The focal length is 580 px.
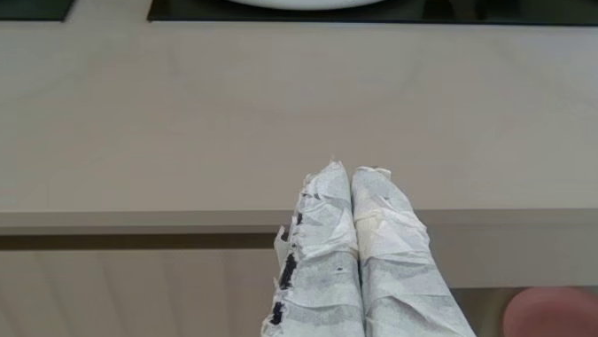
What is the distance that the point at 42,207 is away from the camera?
1.280 feet

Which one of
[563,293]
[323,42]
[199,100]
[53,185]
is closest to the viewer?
[53,185]

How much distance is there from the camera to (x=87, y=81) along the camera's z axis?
0.514 meters

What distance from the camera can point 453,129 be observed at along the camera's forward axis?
1.554 ft

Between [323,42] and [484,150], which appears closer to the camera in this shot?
[484,150]

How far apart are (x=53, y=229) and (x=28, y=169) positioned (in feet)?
0.165

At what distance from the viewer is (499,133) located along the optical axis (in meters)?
0.471

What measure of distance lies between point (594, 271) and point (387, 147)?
0.658ft

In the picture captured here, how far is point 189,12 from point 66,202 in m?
0.289

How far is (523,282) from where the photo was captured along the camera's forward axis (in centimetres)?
47.3

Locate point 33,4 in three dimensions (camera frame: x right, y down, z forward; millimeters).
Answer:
(-275, -168, 615)

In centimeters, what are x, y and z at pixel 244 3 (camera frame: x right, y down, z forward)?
(-5.8, -17.3, 63.2)

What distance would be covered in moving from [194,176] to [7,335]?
0.218 m

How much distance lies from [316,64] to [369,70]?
0.162 feet

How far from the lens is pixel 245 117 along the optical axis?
0.478 meters

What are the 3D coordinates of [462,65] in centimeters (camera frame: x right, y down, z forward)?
(15.3, -9.6, 55.1)

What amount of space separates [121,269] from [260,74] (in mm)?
213

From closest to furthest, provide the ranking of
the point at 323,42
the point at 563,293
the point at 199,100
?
the point at 199,100 < the point at 323,42 < the point at 563,293

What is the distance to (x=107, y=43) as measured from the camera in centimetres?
56.4

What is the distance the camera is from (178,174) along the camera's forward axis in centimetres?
42.0

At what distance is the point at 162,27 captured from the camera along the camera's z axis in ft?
1.941

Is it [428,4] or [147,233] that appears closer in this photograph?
[147,233]

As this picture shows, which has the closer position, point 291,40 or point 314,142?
point 314,142
